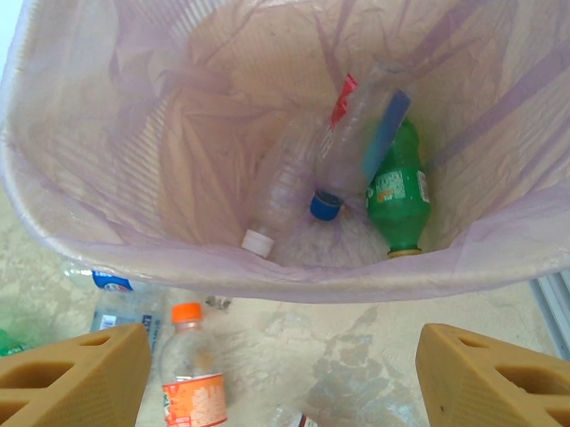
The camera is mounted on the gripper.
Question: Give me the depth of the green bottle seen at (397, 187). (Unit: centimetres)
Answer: Depth: 35.5 centimetres.

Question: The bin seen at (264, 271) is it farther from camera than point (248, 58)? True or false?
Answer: false

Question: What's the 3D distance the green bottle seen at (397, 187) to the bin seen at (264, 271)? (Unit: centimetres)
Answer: Roughly 27.5 centimetres in a straight line.

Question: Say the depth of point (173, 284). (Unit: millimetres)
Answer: 114 millimetres.

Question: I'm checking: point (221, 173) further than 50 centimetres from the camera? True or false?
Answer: false

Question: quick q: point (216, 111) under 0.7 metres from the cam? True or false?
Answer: true

